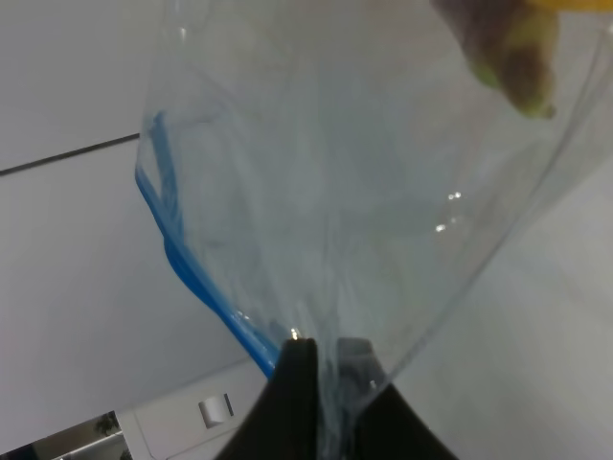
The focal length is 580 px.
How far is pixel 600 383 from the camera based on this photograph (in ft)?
0.981

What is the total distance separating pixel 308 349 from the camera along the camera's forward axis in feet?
0.358

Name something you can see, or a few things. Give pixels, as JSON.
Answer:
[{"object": "blue strip", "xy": [206, 288]}]

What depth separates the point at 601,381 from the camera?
0.298 meters

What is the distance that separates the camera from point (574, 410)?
0.326 metres

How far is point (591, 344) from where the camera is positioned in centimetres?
29.7

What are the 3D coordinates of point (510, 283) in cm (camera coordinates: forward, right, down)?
(34.7, 12.3, 3.0)

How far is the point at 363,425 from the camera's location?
0.280 feet

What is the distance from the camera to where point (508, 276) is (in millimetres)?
348

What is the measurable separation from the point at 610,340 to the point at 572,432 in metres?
0.081

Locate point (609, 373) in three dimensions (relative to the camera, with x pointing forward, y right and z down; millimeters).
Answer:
(289, 151, 69)

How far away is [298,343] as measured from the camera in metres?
0.113
